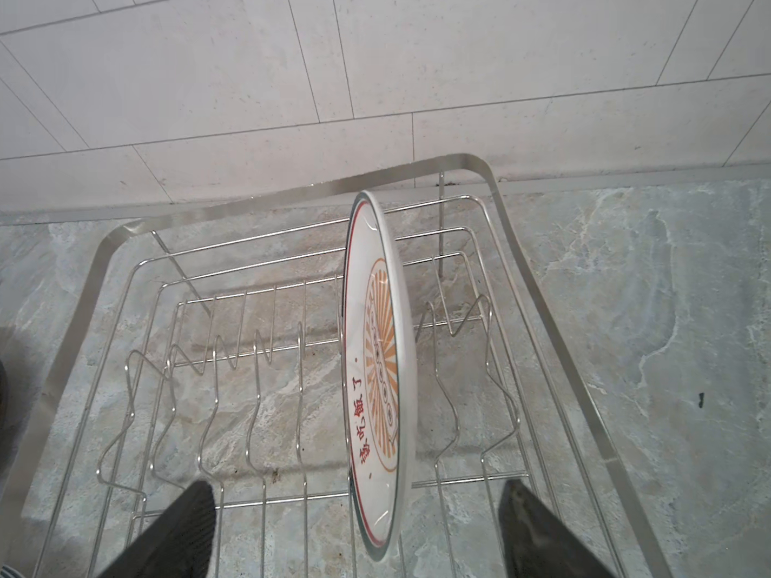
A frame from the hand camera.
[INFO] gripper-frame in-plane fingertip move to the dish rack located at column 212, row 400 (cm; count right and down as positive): [-11.7, 14.0]
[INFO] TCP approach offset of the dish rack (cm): 19.2
